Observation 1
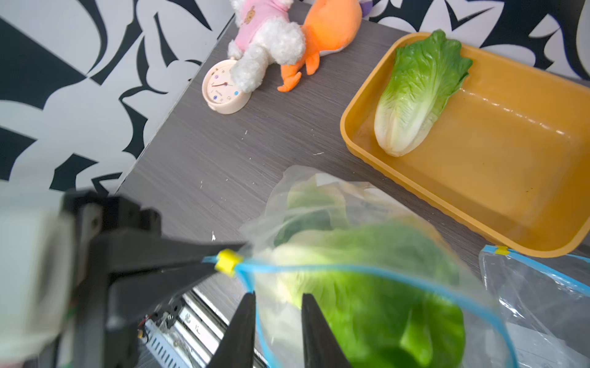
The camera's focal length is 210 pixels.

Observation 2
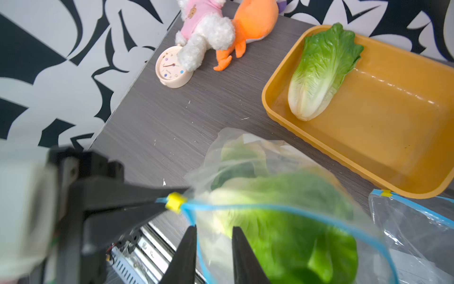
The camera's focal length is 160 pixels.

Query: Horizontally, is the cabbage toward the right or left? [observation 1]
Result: Right.
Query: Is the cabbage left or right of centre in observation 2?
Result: Right.
